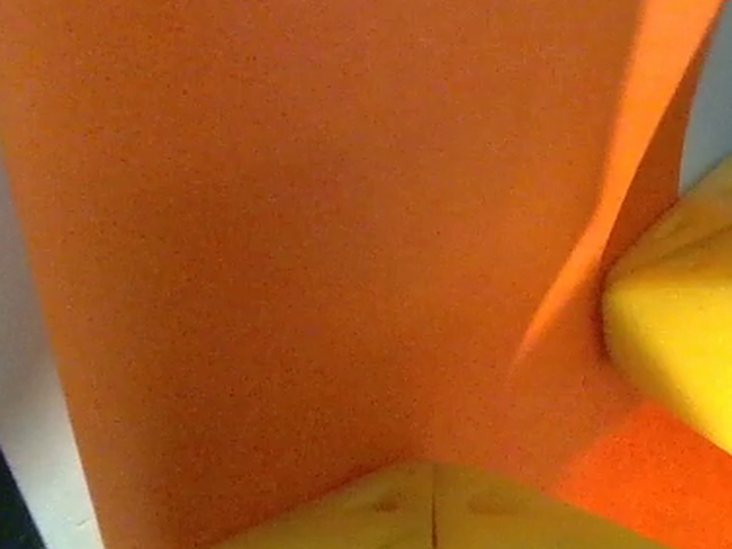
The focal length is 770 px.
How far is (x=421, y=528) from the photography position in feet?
0.249

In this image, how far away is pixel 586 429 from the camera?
11.2cm

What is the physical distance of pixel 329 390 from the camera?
0.088 m

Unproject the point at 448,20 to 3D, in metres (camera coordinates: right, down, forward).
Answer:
(0.010, -0.031, 0.091)

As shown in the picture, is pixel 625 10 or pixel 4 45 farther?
pixel 625 10

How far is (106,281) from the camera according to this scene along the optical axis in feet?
0.241

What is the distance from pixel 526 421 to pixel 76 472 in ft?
0.188

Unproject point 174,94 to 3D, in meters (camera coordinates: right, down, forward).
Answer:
(-0.018, -0.017, 0.074)

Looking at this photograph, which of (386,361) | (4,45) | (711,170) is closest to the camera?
(4,45)

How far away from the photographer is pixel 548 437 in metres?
0.108

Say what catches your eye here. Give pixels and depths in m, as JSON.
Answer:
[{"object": "orange paper", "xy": [298, 104], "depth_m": 0.081}]

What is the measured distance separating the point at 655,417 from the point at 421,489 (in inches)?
2.06

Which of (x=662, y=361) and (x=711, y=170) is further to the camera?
(x=711, y=170)

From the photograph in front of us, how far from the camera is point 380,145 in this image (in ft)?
0.286

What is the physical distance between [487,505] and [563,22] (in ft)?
0.208

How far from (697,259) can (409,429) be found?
1.70 inches

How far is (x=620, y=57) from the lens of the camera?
0.109 metres

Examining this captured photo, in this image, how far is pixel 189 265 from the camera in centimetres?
7.7
